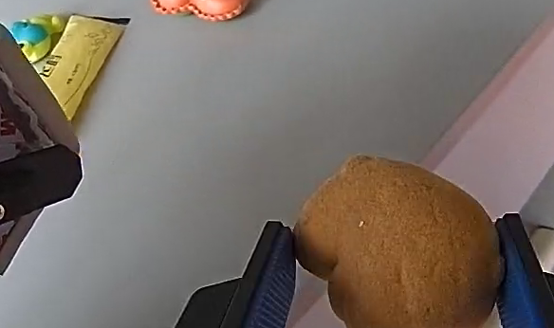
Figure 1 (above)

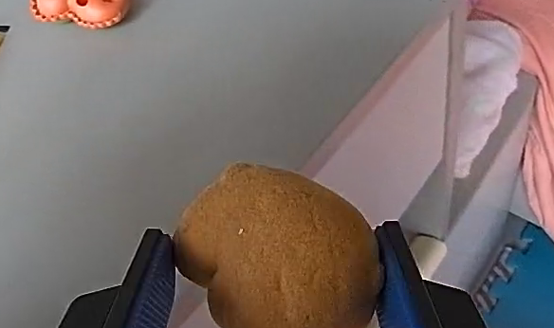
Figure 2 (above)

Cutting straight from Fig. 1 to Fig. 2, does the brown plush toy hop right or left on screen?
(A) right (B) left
B
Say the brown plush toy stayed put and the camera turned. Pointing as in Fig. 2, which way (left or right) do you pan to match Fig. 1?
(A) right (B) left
B
